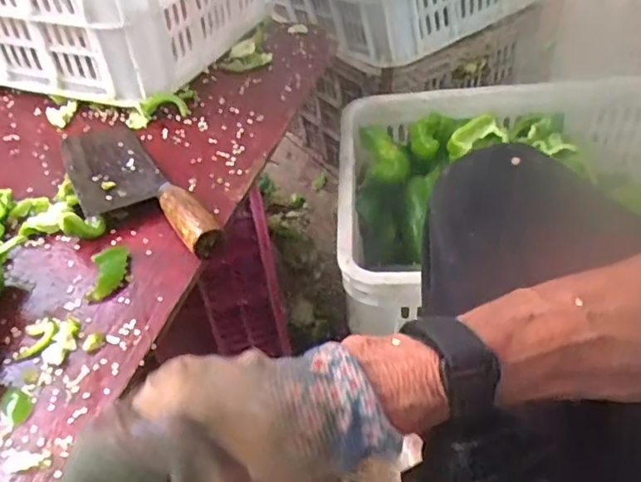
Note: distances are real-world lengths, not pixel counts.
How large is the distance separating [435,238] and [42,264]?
1.077 feet

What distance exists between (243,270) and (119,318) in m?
0.162

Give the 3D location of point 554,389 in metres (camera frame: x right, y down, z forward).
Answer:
(0.111, 0.070, 0.277)

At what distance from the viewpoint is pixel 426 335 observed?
0.885 feet

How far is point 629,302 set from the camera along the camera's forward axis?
0.913ft

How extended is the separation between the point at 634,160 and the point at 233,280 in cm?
62.0

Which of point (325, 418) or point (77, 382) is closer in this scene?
point (325, 418)

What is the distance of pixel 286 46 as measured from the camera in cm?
74.2

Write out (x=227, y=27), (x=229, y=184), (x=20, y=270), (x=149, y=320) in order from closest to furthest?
(x=149, y=320) → (x=20, y=270) → (x=229, y=184) → (x=227, y=27)

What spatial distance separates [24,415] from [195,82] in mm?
436

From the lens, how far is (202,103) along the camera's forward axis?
0.661m

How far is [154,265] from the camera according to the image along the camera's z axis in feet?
1.603

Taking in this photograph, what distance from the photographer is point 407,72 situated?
833mm

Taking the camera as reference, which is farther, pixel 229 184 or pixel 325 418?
pixel 229 184

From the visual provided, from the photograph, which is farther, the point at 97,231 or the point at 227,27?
the point at 227,27

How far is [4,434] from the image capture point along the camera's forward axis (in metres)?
0.388

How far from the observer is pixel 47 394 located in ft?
1.335

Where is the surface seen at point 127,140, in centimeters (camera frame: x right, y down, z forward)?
(-20.1, -10.5, 61.0)

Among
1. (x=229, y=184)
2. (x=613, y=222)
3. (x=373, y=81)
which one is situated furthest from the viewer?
(x=373, y=81)

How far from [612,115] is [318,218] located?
0.477m

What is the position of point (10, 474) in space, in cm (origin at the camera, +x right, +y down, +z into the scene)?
(-19.4, 14.6, 36.6)

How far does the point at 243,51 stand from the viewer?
0.726 m

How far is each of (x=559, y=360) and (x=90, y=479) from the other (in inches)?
8.13
